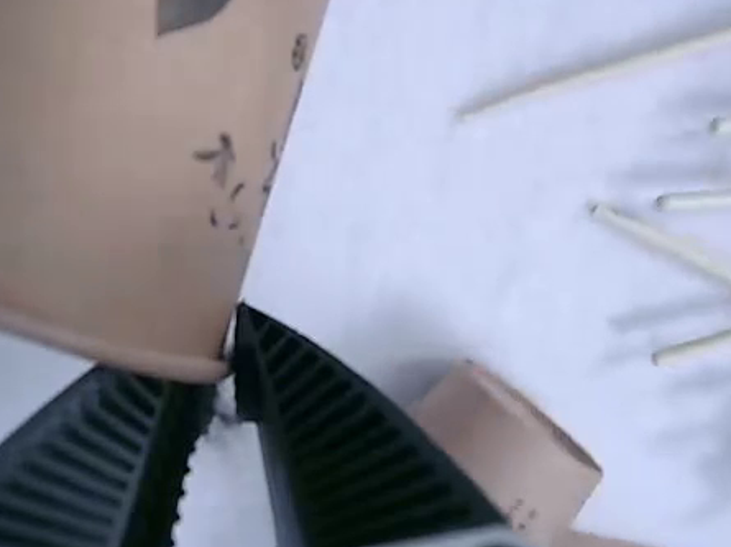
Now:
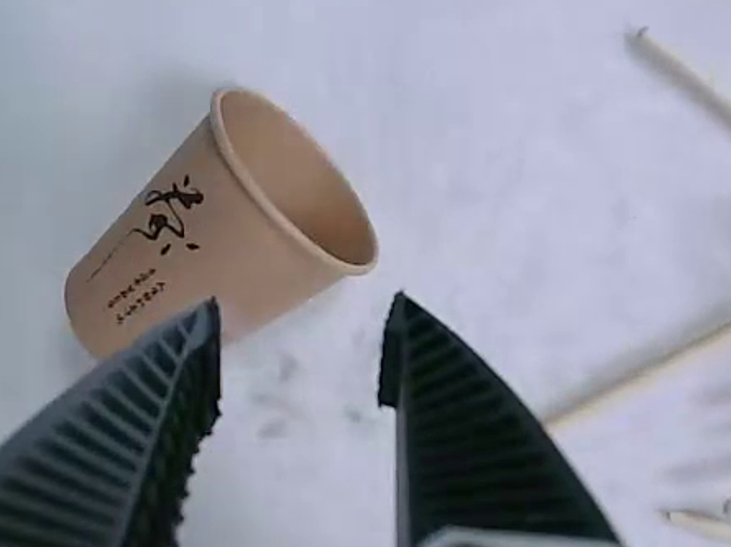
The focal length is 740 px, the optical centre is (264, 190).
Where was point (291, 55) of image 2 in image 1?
out of view
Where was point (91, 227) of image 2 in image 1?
out of view
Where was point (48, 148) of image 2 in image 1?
out of view
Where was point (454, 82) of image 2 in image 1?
out of view
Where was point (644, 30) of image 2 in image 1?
out of view
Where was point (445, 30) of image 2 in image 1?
out of view
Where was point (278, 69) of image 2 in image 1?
out of view
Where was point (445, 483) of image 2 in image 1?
on the gripper
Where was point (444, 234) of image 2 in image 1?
out of view
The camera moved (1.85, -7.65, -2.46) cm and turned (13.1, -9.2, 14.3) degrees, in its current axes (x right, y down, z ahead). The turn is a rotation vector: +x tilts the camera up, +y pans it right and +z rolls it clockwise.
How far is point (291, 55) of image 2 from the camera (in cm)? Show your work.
Match in image 1: out of view, so can't triangulate
Depth ≈ 27.2 cm
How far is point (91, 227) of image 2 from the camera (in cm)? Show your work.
Match in image 1: out of view, so can't triangulate
Depth ≈ 29.4 cm
